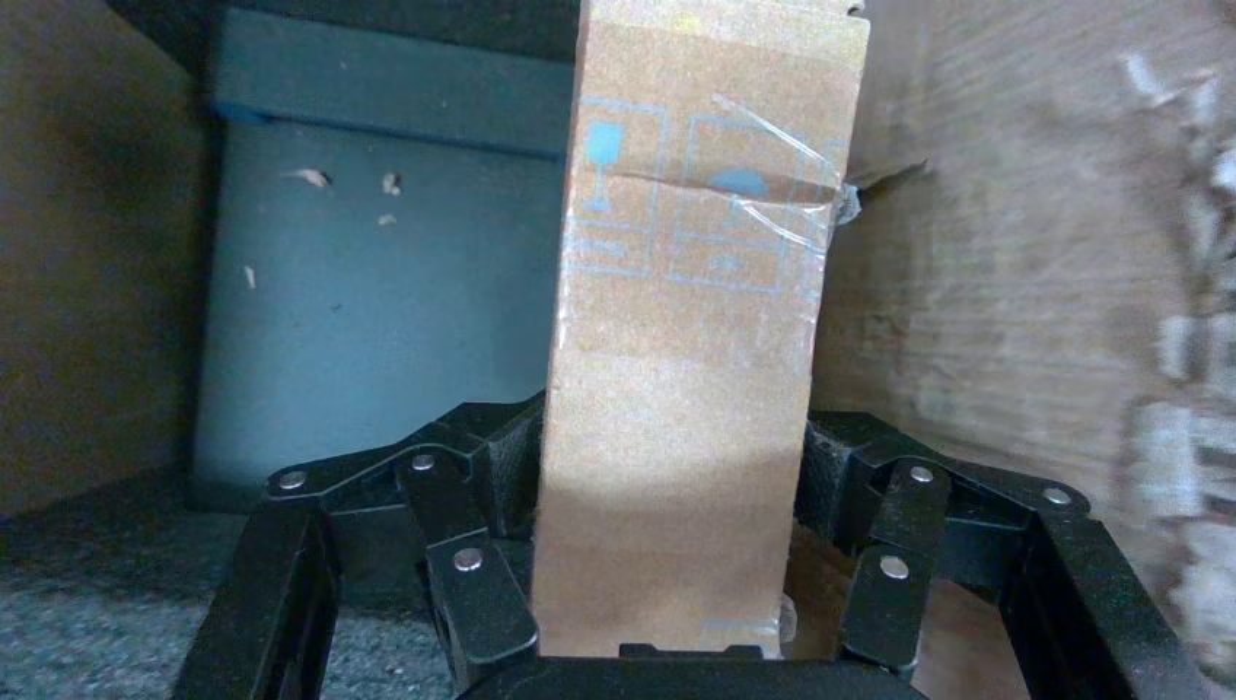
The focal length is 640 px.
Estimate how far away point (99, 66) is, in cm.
24.5
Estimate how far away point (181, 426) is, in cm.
28.4
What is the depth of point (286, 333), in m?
0.28
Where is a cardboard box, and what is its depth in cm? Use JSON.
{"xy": [719, 80], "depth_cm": 11.5}
